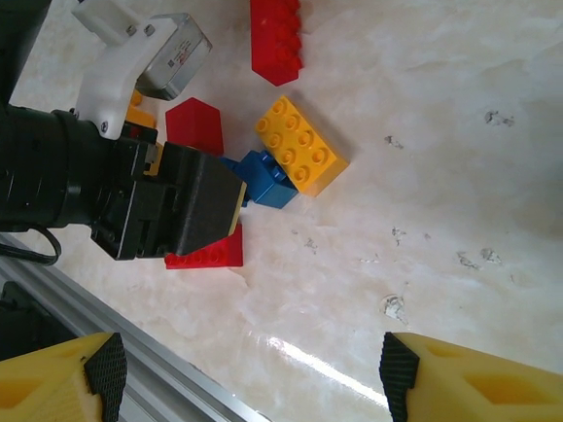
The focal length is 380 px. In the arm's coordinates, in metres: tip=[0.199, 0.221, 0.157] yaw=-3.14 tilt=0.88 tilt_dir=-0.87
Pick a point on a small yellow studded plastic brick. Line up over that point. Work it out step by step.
Small yellow studded plastic brick: at (298, 147)
Spot straight below the gripper: (418, 311)
Gap right in the image: about -0.059 m
Gap up in the image: about 0.100 m
Image right, in the arm's axes = (cos(yaw), sin(yaw)) = (cos(-3.14), sin(-3.14)) = (-1.000, -0.002)
Image up, in the arm's axes = (-sin(yaw), cos(yaw)) = (0.002, -1.000)
Move = gap right * image right + gap up * image up = -0.059 * (-1.000, -0.002) + 0.100 * (0.002, -1.000) = (0.059, -0.100) m
New position = tip + move = (0.199, 0.221) + (0.059, -0.100) = (0.258, 0.121) m
Distance to move = sqrt(0.059^2 + (-0.100)^2) = 0.116 m
Lined up before moving (within 0.02 m)? 0.116 >= 0.02, so no
